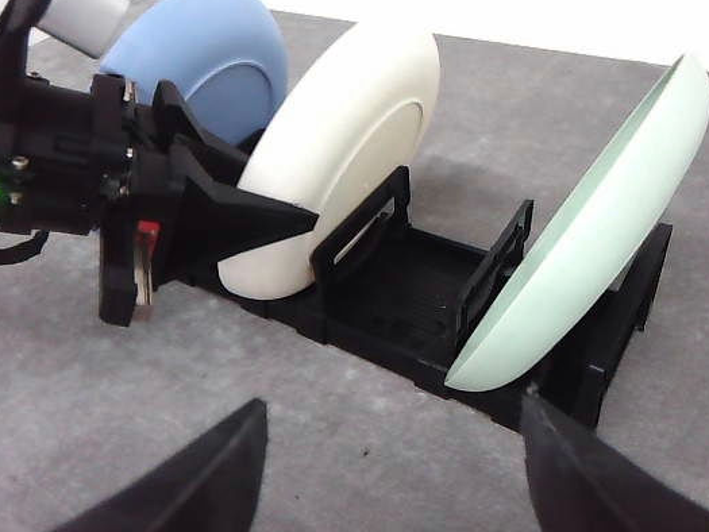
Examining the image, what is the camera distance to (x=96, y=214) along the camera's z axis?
11.75 inches

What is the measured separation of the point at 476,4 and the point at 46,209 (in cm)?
58.9

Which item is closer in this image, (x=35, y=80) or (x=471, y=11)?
(x=35, y=80)

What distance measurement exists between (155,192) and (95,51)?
3.56 inches

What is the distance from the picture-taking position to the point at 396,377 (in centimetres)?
38.1

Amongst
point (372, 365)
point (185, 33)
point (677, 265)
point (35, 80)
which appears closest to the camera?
point (35, 80)

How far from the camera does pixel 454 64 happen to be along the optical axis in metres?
0.69

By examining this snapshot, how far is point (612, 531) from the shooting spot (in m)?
0.08

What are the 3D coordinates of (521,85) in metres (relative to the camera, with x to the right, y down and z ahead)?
(0.178, -0.191, 0.641)

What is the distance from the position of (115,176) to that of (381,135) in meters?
0.14

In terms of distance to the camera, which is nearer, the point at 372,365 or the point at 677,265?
the point at 372,365

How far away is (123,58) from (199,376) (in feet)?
0.64

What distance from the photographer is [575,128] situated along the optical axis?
565mm

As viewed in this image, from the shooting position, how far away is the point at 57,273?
19.73 inches

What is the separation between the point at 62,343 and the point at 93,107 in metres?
0.21

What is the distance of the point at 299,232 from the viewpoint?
33.1cm

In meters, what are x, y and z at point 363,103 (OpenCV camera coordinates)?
(0.005, -0.083, 0.312)

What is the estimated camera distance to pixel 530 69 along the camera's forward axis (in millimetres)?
665

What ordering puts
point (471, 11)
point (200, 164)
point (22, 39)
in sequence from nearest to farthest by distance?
point (22, 39), point (200, 164), point (471, 11)

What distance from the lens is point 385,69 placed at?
0.32m

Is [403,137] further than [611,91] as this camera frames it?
No

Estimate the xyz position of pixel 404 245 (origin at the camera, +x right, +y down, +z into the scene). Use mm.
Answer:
(38, -16, 456)

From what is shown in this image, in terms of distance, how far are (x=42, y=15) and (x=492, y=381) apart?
248mm
